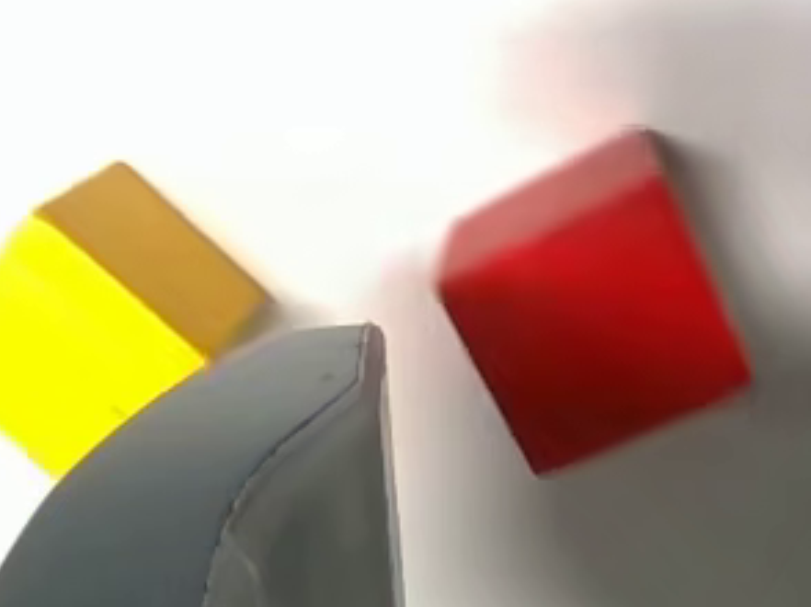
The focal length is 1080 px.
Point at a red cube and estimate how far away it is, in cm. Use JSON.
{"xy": [580, 296], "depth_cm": 17.3}
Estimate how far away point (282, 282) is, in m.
0.220
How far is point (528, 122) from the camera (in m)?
0.200
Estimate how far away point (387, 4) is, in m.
0.194
